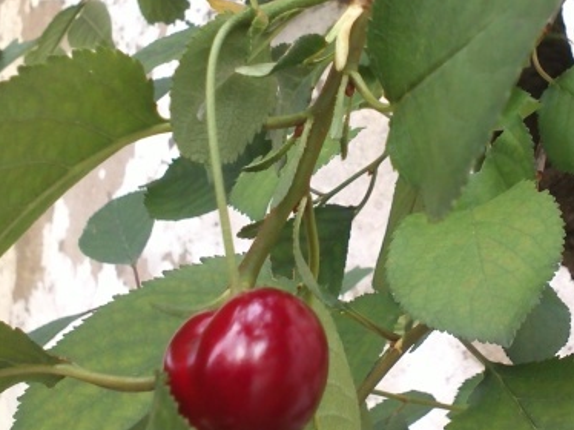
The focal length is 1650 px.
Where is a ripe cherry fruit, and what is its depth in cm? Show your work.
Position in the image: (249, 370)
Edge pixels: (189, 423), (315, 315)
Size in pixels = sqrt((315 - 189)**2 + (423 - 315)**2) = 166 px
Physical size ~ 2.1 cm
Depth = focal length * physical size / size in pixels = 1650 * 2.1 / 166 = 20.9 cm
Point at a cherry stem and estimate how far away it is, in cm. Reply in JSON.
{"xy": [212, 131], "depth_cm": 22.5}
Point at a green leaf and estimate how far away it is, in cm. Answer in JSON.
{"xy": [473, 13], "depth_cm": 21.2}
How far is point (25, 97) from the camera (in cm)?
23.6
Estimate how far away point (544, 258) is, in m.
0.27
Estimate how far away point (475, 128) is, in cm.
20.2
